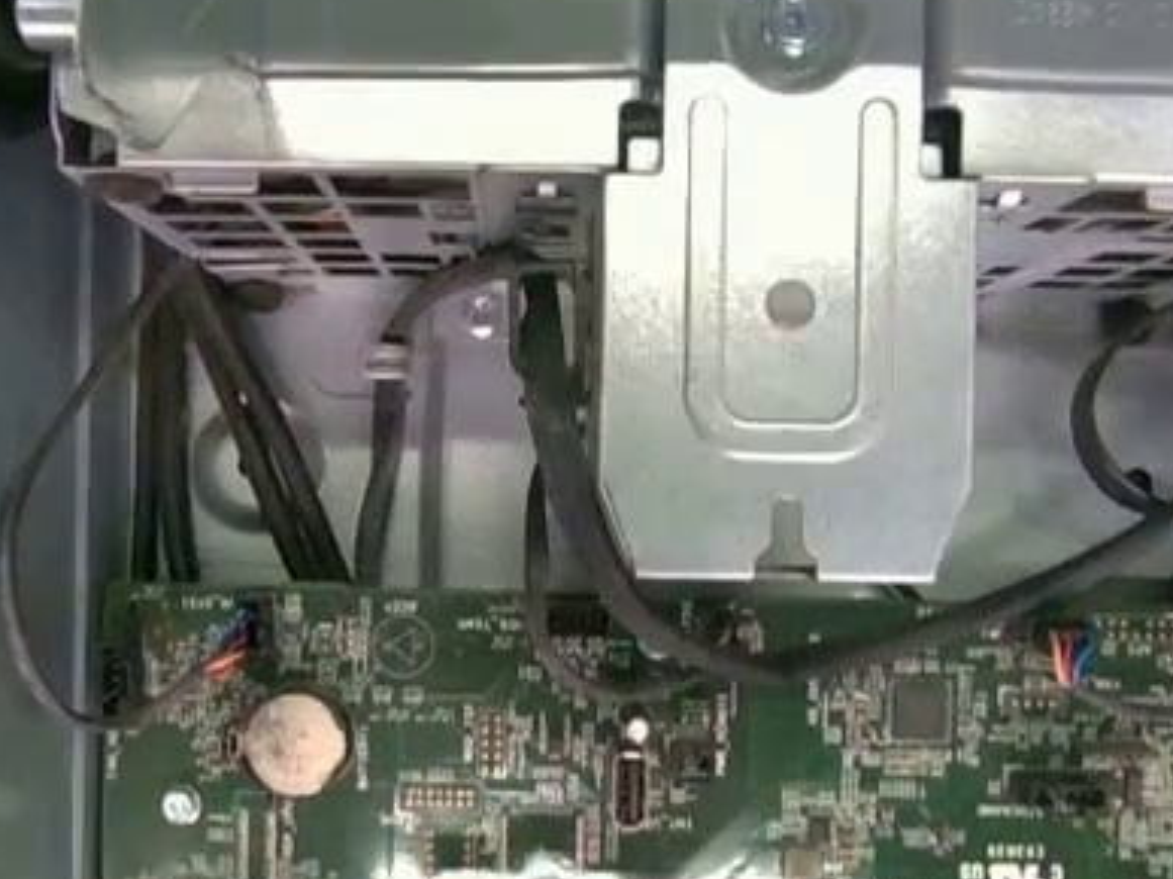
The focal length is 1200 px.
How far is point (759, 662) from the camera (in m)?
0.21
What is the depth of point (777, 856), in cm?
23.9
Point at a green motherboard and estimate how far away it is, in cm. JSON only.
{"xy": [922, 844], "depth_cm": 23.8}
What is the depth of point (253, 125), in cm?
15.8
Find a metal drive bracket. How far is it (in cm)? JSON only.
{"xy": [789, 237], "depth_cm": 15.5}
